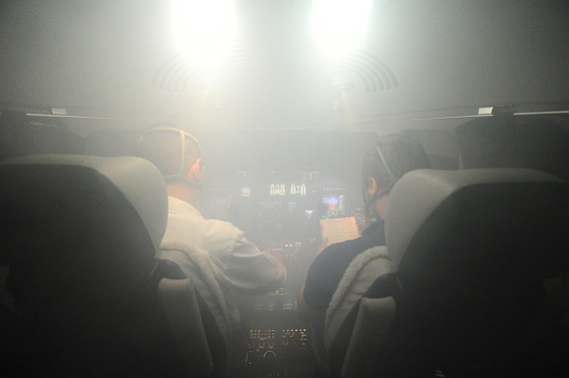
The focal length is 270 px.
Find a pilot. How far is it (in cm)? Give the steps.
Pixel: (203, 235)
Opposite edges: (153, 126), (239, 319)
Span in the image = √((239 - 153)² + (319 - 126)²) = 211 px
Physical span ≈ 64.8 cm
Distance from the camera = focal length · physical span / span in the image = 270 · 64.8 / 211 = 82.9 cm
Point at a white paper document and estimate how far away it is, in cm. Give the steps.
Pixel: (339, 229)
Opposite edges: (321, 229), (357, 229)
Span in the image = 357 - 321 = 36 px
Physical span ≈ 16.4 cm
Distance from the camera = focal length · physical span / span in the image = 270 · 16.4 / 36 = 123.0 cm
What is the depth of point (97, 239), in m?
0.478
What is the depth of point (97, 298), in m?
0.526
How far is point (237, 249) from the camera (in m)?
0.804
